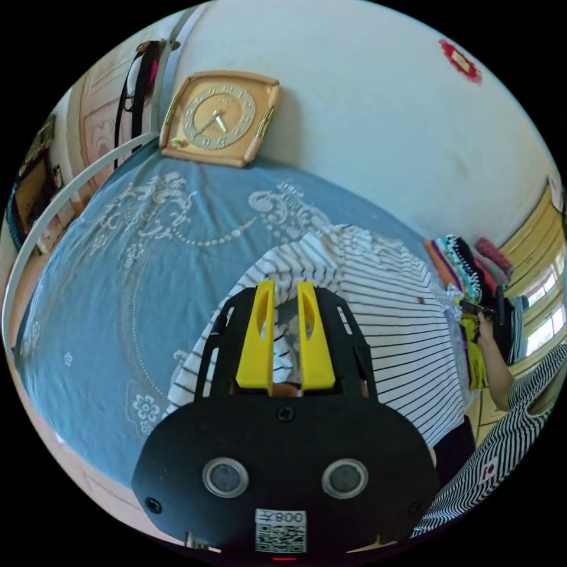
### Camera distance of the surface at (230, 208)? (Unit: cm) Return JSON.
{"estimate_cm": 47.6}

### Say the depth of the surface at (241, 177). (Unit: cm) Return JSON.
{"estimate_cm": 58.2}

### Quick one: the surface at (182, 336) nearer the lens than the surface at (389, 163)? Return JSON.
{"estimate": true}

### Depth estimate for the surface at (203, 208), please. (Unit: cm) Return JSON.
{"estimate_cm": 43.9}

### The surface at (251, 260) is how far from the camera? (Unit: cm) Return JSON.
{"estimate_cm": 40.8}

### Depth of the surface at (408, 374) from the viewer? (Unit: cm) Return JSON.
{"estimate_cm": 39.7}

